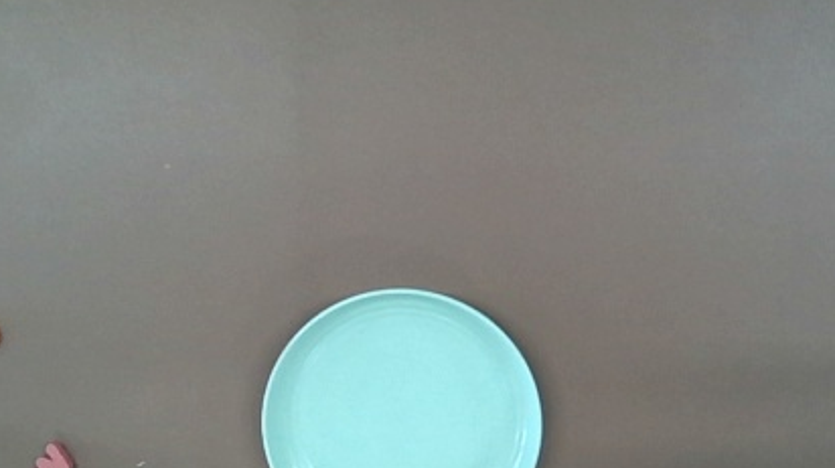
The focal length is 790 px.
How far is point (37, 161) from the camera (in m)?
0.56
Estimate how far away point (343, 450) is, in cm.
57.9
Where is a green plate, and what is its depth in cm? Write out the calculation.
Location: (404, 420)
Edges: (261, 408), (541, 439)
Apparent span = sqrt((541 - 261)**2 + (439 - 408)**2) = 282 px
Real span ~ 20.0 cm
Distance = focal length * real span / apparent span = 790 * 20.0 / 282 = 56.0 cm
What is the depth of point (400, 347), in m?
0.56
